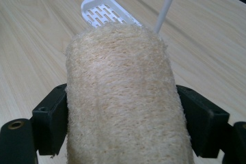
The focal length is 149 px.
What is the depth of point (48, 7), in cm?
28.7
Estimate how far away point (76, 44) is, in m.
0.080
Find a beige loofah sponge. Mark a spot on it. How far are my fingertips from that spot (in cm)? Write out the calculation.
Where the fingertips would meet: pixel (118, 90), depth ≈ 11.2 cm
Beige loofah sponge: pixel (123, 99), depth ≈ 6.5 cm
Forward = object depth - fingertip depth = 6.5 - 11.2 = -4.7 cm
Right of the fingertips ≈ -0.2 cm
Down from the fingertips ≈ 0.1 cm
Straight-line distance = sqrt(forward^2 + right^2 + down^2) = sqrt((-4.7)^2 + (-0.2)^2 + 0.1^2) = 4.7 cm
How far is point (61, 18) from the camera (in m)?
0.273
